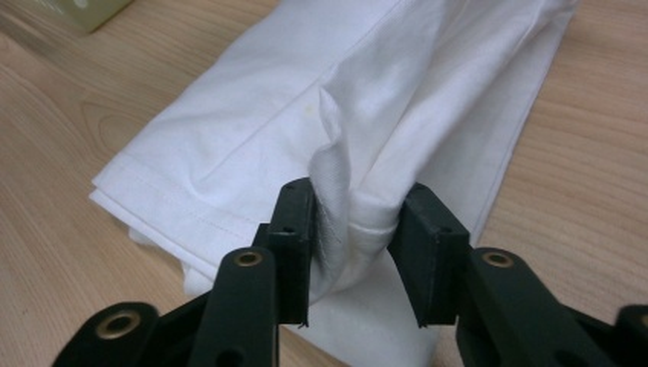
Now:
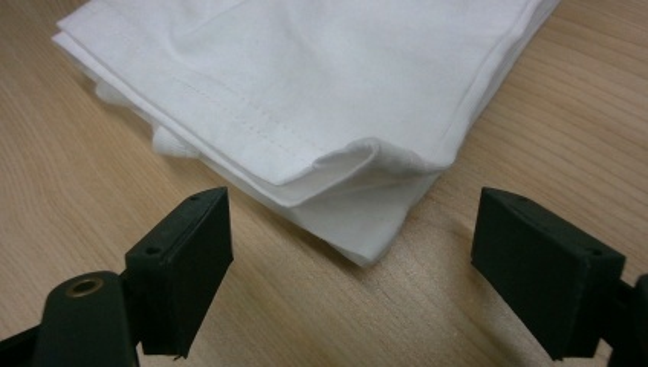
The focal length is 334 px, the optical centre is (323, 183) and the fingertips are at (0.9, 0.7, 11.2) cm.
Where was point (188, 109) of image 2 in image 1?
[215, 251]
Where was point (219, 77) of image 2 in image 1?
[238, 210]
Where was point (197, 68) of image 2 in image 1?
[218, 204]
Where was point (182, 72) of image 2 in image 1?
[206, 211]
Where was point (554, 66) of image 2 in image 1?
[554, 153]
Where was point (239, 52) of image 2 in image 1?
[254, 182]
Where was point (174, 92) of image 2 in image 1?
[201, 233]
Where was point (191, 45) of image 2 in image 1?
[210, 185]
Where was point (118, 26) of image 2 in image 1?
[144, 177]
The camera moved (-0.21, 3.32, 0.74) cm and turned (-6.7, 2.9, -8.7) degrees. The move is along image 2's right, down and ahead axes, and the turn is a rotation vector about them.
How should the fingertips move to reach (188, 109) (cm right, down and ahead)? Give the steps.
Same point in image 1: (215, 251)
Lens distortion: small
With the camera's turn undone = (215, 251) rotated by (6.7, -2.9, 8.7) degrees = (192, 194)
Shift in y = 194 - 109 = 85 px
Pixels from centre = 194 - 183 = 11 px
Depth = (focal length * move down - pixels from centre * move ahead) / shift = (334 * 3.32 - 11 * 0.74) / 85 = (1108.88 - 8.14) / 85 = 1100.74 / 85 = 12.9 cm
Right of the camera = (x - centre x) * depth / focal length = (188 - 323) * 12.9 / 334 = -5.2 cm
Down from the camera = (y - centre y) * depth / focal length = (109 - 183) * 12.9 / 334 = -2.9 cm
Offset = (right, down, depth) - fingertips = (-5.2, -2.9, 12.9) - (0.9, 0.7, 11.2) = (-6.1, -3.6, 1.7) cm
If I closed now, would that point be between the fingertips? no
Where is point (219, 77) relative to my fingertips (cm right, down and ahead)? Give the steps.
Same point in image 1: (238, 210)
Lens distortion: small
With the camera's turn undone = (238, 210) rotated by (6.7, -2.9, 8.7) degrees = (220, 156)
Shift in y = 156 - 77 = 79 px
Pixels from centre = 156 - 183 = -27 px
Depth = (focal length * move down - pixels from centre * move ahead) / shift = (334 * 3.32 - (-27) * 0.74) / 79 = (1108.88 - (-19.98)) / 79 = 1128.86 / 79 = 14.3 cm
Right of the camera = (x - centre x) * depth / focal length = (219 - 323) * 14.3 / 334 = -4.5 cm
Down from the camera = (y - centre y) * depth / focal length = (77 - 183) * 14.3 / 334 = -4.5 cm
Offset = (right, down, depth) - fingertips = (-4.5, -4.5, 14.3) - (0.9, 0.7, 11.2) = (-5.4, -5.2, 3.1) cm
If I closed now, would that point be between the fingertips? no
